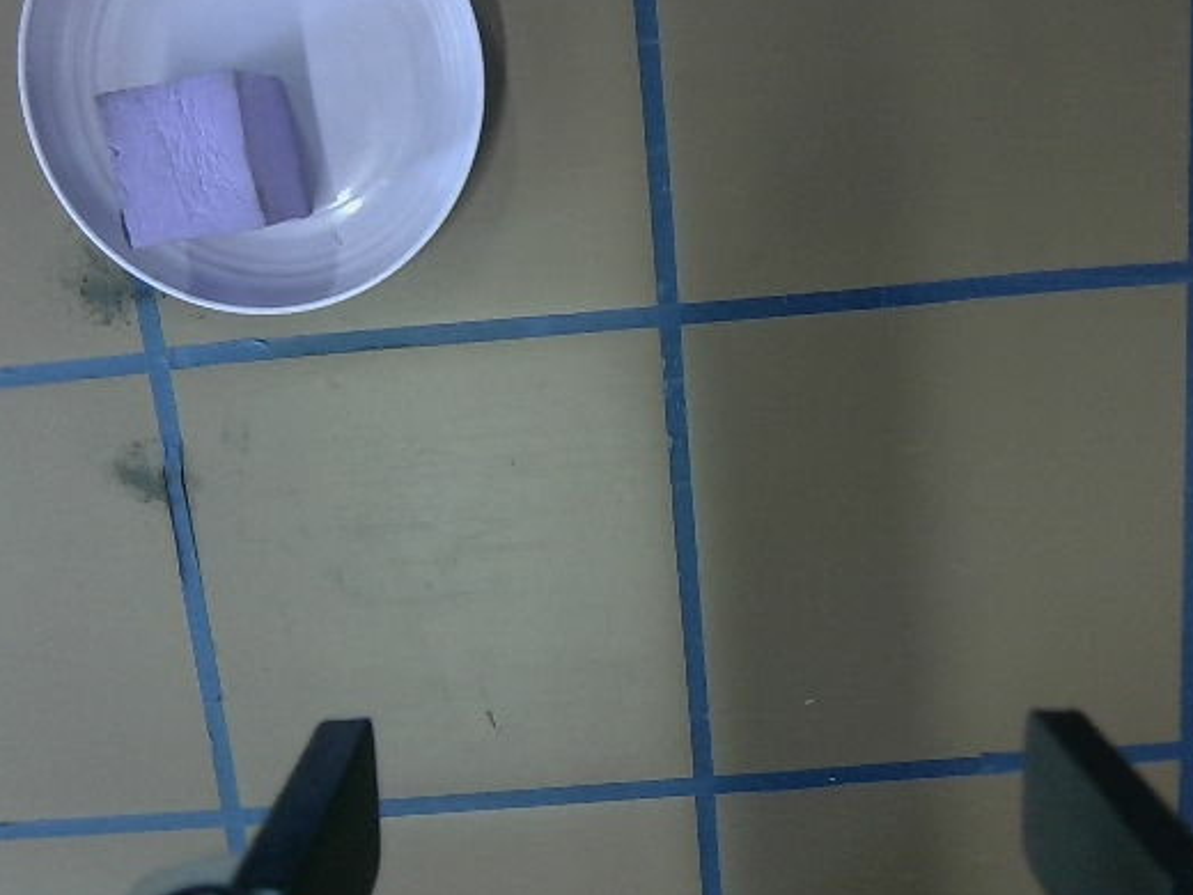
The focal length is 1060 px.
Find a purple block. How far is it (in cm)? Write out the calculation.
Location: (203, 148)
Endpoints: (116, 174), (294, 138)
Size in the image = √((294 − 116)² + (174 − 138)²) = 182 px
Physical size ≈ 7.2 cm
Depth = focal length × physical size / size in the image = 1060 × 7.2 / 182 = 41.9 cm
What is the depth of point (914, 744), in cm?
52.1
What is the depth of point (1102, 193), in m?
0.47
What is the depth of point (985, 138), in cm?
46.8
